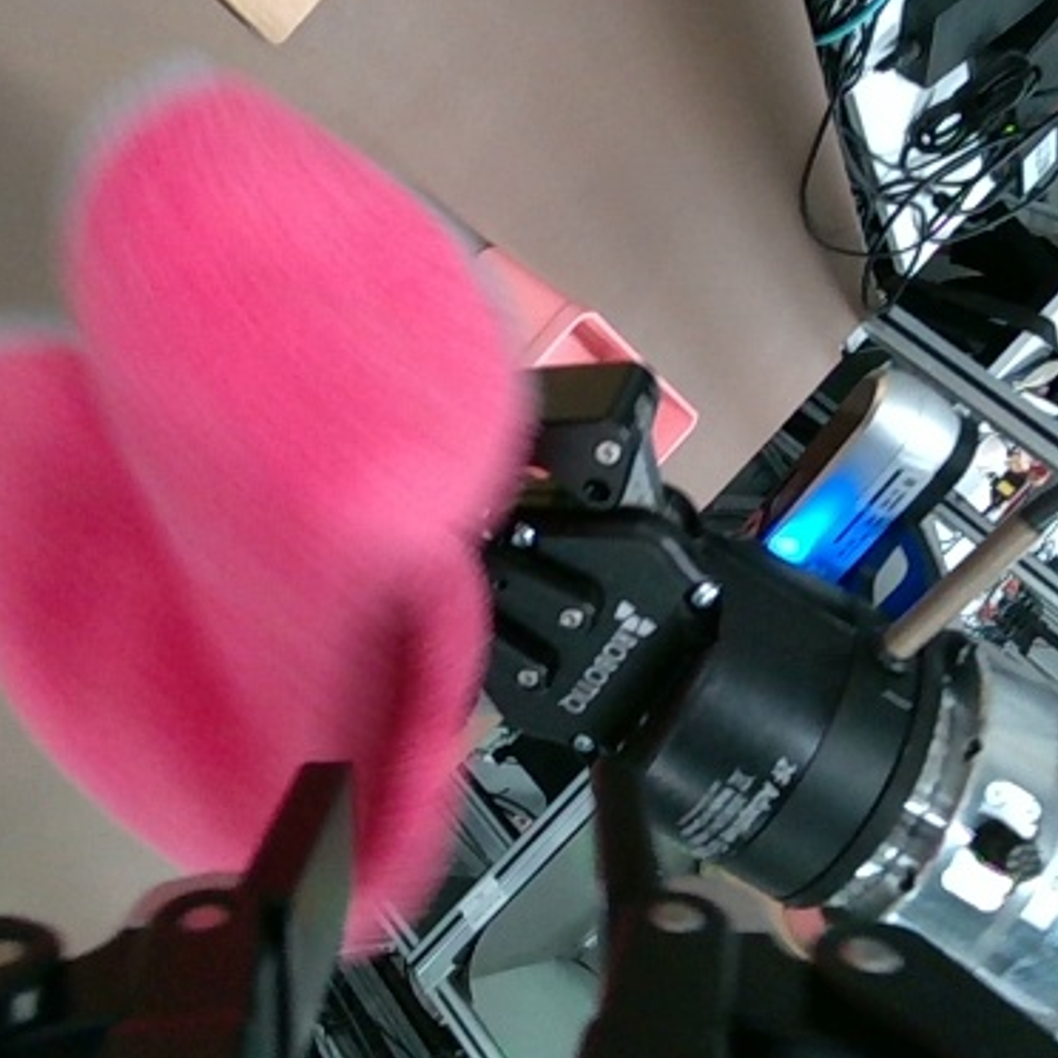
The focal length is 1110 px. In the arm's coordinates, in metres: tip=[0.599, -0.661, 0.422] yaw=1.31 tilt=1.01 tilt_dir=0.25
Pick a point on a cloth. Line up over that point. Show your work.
Cloth: at (246, 484)
Going straight down, the gripper lands at: (333, 647)
Gap right in the image ≈ 0.002 m
Gap up in the image ≈ 0.018 m
Image right, in the arm's axes = (cos(yaw), sin(yaw)) = (cos(1.31), sin(1.31)) = (0.258, 0.966)
Image up, in the arm's axes = (-sin(yaw), cos(yaw)) = (-0.966, 0.258)
Move = gap right × image right + gap up × image up = 0.002 × (0.258, 0.966) + 0.018 × (-0.966, 0.258) = (-0.017, 0.007) m
Target = tip + move = (0.599, -0.661) + (-0.017, 0.007) = (0.582, -0.654) m
Distance to move = √((-0.017)² + 0.007²) = 0.018 m
Already lined up (within 0.02 m)? 0.018 < 0.02, so yes
